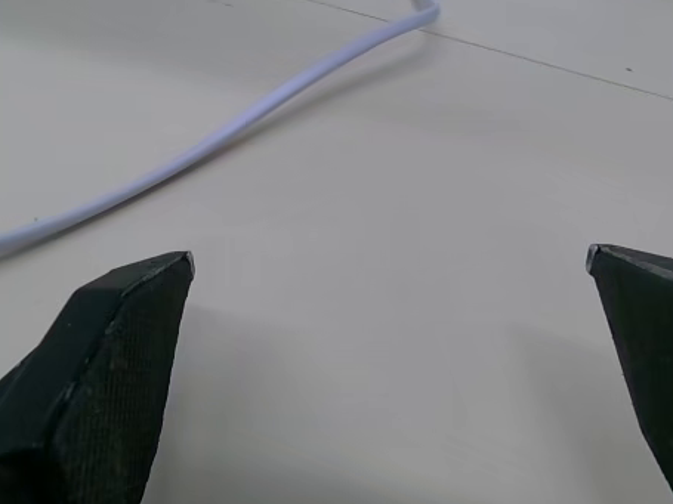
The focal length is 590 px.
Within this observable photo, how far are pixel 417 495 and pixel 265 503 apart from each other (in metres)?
0.027

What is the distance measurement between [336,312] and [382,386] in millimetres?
19

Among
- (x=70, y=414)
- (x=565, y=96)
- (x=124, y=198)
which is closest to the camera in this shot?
(x=70, y=414)

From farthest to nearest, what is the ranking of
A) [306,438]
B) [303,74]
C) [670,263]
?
1. [303,74]
2. [306,438]
3. [670,263]

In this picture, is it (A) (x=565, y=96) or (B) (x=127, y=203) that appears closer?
(B) (x=127, y=203)

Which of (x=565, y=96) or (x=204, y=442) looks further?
(x=565, y=96)

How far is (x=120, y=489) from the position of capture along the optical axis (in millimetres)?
72

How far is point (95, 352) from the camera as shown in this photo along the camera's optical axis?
0.217 ft

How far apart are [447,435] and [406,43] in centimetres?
15.5

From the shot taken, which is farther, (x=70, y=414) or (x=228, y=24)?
(x=228, y=24)

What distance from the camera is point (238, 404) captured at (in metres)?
0.109

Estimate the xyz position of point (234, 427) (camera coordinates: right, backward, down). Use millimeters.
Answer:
(-18, -106, 31)

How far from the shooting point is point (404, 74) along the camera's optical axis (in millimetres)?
202

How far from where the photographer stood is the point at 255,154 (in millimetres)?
159

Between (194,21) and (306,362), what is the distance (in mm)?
144

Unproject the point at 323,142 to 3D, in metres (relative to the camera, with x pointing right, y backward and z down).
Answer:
(-0.004, -0.167, -0.032)

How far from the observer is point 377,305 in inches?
5.14

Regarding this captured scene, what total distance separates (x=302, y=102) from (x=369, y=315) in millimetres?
80

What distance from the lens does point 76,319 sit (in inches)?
2.82

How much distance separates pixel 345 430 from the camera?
0.111 m

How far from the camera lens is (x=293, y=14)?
21.9 centimetres

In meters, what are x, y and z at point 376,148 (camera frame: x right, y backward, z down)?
(0.012, -0.170, -0.030)
